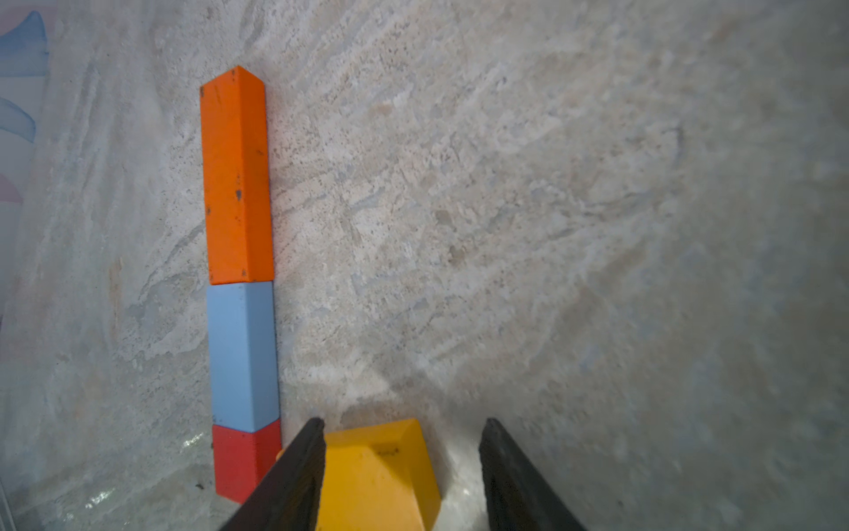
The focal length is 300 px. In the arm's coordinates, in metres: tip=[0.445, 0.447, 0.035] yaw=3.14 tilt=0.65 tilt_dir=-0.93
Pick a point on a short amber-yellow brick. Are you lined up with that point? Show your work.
Short amber-yellow brick: at (376, 479)
Going straight down, the gripper lands at: (416, 425)
Offset right in the picture ≈ -0.011 m
Offset up in the picture ≈ -0.015 m
Picture right, in the arm's axes = (cos(yaw), sin(yaw)) = (cos(3.14), sin(3.14)) = (-1.000, 0.002)
Picture up, in the arm's axes = (-sin(yaw), cos(yaw)) = (-0.002, -1.000)
Move = offset right * picture right + offset up * picture up = -0.011 * (-1.000, 0.002) + (-0.015) * (-0.002, -1.000) = (0.011, 0.015) m
New position = tip + move = (0.445, 0.447) + (0.011, 0.015) = (0.456, 0.462) m
Distance to move = sqrt(0.011^2 + 0.015^2) = 0.019 m
Lined up (within 0.02 m)? 0.019 < 0.02, so yes
